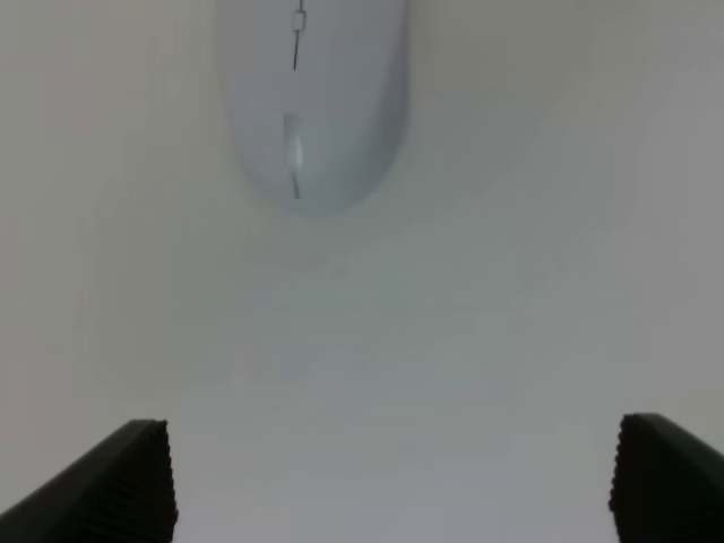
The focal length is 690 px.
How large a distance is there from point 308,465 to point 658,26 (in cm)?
19.0

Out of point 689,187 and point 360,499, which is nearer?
point 689,187

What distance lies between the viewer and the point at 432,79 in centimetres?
21.4

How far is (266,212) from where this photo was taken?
0.780 feet

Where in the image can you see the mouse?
(311,102)

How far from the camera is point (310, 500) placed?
0.27 meters

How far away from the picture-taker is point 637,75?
0.20 metres

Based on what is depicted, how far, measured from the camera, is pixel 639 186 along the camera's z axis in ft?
0.69

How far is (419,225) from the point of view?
227 mm

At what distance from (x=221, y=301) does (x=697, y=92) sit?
169 mm

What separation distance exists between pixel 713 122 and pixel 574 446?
0.372 ft

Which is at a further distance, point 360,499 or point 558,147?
point 360,499

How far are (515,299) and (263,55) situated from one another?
0.376ft

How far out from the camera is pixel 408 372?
0.24 meters

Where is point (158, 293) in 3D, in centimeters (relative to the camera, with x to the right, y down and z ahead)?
(-7.5, 0.9, 25.5)

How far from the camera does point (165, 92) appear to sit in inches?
9.20

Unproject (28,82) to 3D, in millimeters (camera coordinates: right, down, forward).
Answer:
(-116, -65, 243)
